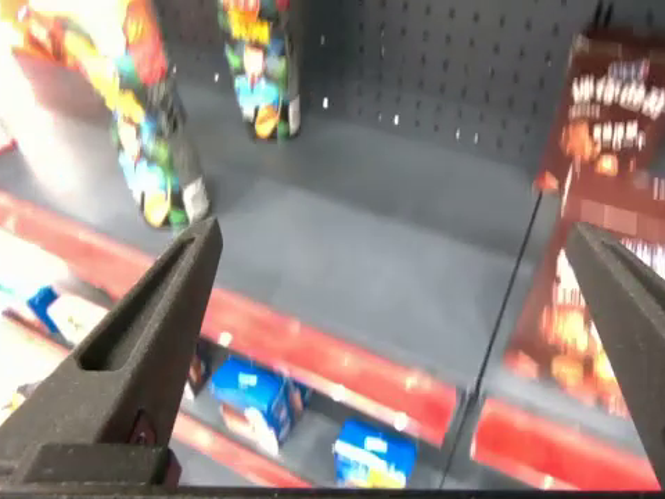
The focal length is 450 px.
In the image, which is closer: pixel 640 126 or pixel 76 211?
pixel 640 126

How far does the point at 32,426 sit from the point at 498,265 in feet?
1.224

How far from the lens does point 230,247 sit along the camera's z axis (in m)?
0.423

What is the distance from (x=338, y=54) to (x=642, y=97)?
1.057ft

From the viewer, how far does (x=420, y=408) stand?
321mm

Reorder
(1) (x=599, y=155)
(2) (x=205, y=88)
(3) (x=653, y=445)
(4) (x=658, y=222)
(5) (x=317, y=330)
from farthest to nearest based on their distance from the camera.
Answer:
(2) (x=205, y=88)
(1) (x=599, y=155)
(5) (x=317, y=330)
(4) (x=658, y=222)
(3) (x=653, y=445)

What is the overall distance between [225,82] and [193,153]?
0.942 ft

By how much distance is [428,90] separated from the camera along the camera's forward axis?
19.70 inches

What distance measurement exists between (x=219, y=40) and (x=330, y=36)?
0.167 metres

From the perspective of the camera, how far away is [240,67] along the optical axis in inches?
19.32

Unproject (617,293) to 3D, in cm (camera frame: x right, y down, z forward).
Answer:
(6.4, 1.0, 9.6)

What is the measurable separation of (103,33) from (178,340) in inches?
10.95

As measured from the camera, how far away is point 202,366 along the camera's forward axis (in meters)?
0.736

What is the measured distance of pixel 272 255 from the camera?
1.355 ft

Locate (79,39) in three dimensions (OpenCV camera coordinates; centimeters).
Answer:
(-16.3, -13.6, 30.4)

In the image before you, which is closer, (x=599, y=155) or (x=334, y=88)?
(x=599, y=155)

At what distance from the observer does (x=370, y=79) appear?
53.1 centimetres

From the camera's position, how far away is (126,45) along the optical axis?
0.305m

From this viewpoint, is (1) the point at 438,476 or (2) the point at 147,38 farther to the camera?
(1) the point at 438,476

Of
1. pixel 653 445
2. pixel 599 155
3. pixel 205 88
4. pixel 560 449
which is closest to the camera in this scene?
pixel 653 445

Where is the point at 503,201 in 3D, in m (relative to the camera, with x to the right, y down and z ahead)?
(0.175, -0.049, 0.450)

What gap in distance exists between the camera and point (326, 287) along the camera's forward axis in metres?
0.383

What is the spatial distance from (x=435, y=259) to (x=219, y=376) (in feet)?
1.239
